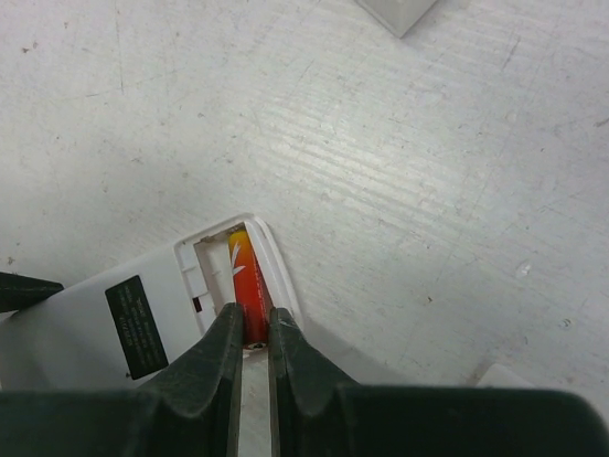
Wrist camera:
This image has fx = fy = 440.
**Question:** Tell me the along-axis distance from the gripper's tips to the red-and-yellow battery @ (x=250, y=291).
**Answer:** 0.9 cm

